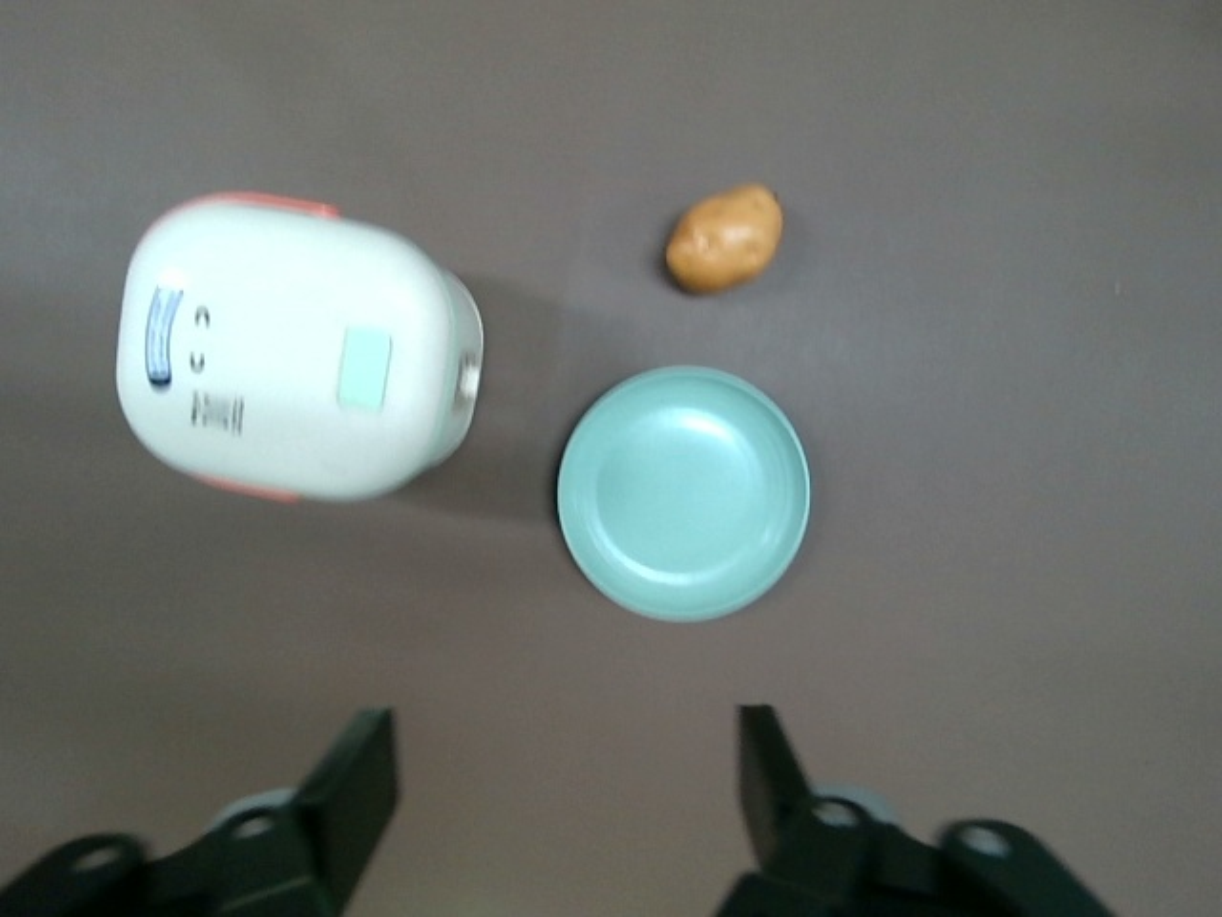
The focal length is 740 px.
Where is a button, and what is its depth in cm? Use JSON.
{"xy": [361, 365], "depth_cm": 40.9}
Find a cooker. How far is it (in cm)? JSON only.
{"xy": [287, 354], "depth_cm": 40.8}
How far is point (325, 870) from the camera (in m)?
0.110
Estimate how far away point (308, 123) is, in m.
0.574
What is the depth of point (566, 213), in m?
0.580
